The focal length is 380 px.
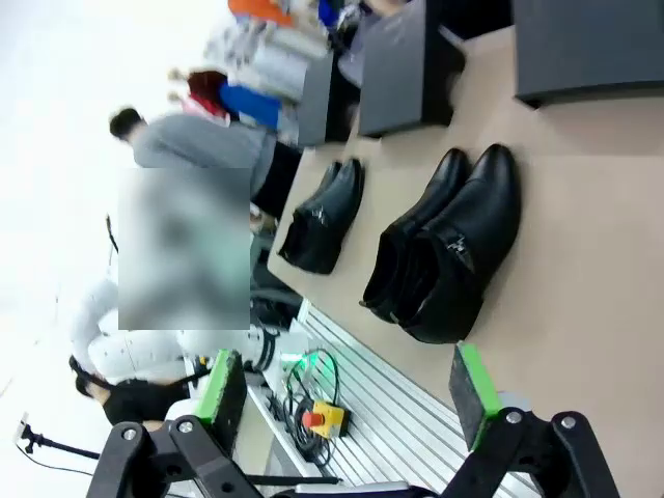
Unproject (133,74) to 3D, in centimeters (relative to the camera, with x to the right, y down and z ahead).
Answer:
(-234.6, -214.0, 361.2)

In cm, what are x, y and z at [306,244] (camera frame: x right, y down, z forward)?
(-5.7, -2.6, 80.4)

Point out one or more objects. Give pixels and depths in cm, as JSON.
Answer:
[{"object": "yellow button box", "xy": [323, 420], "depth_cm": 82.2}]

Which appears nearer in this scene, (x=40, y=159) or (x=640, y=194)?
(x=640, y=194)

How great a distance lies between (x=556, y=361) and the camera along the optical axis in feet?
1.101

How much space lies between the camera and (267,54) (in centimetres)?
379.7

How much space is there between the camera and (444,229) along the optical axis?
0.429m

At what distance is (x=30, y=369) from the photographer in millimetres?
2564

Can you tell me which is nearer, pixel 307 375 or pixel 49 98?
pixel 307 375

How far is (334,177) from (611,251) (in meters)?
0.651

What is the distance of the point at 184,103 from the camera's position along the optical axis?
13.296 feet

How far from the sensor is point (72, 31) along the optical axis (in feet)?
10.060

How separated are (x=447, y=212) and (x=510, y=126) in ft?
0.582

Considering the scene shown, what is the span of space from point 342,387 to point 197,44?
4582 millimetres

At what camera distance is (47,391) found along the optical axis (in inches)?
97.46

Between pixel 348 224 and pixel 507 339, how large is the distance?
1.550 ft

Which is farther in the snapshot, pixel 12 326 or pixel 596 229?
pixel 12 326

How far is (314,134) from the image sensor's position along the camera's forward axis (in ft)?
3.186
